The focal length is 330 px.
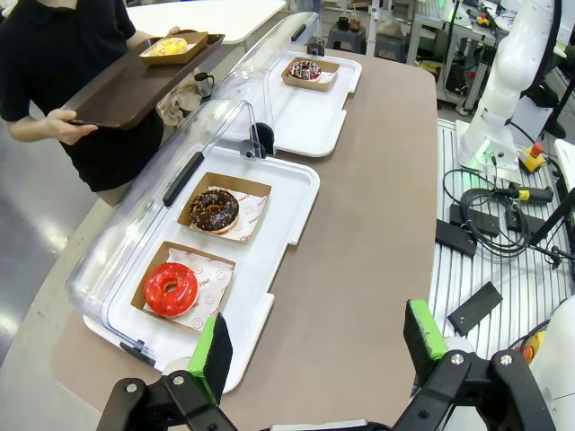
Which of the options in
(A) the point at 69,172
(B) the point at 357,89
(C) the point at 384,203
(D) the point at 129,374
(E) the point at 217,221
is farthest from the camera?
(A) the point at 69,172

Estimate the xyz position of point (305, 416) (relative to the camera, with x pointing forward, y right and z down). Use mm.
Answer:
(416, 28, 286)

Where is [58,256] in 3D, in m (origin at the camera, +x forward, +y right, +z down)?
(1.580, -1.334, 0.214)

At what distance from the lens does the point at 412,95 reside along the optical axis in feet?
2.810

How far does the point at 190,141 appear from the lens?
46.6 cm

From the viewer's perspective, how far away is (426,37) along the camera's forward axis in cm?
247.5

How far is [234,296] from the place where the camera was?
521mm

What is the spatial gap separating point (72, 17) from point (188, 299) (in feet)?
2.216

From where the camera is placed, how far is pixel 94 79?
2.020ft

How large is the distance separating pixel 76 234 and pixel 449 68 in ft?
9.632

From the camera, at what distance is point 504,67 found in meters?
0.637

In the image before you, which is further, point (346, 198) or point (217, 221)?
point (346, 198)

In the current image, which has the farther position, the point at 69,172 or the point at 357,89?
the point at 69,172

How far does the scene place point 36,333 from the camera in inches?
51.47

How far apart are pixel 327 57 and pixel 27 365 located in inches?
78.28

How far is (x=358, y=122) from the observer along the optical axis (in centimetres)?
77.9

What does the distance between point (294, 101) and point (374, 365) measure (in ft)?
2.157

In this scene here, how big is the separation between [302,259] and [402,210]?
231mm

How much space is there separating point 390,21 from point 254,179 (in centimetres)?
211.7

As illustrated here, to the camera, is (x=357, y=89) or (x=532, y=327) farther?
(x=357, y=89)

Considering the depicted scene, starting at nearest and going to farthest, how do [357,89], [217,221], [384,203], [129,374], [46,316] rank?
[129,374], [217,221], [384,203], [357,89], [46,316]

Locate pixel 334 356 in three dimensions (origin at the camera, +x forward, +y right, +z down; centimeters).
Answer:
(46.9, 7.4, 20.9)

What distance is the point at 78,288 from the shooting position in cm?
35.5
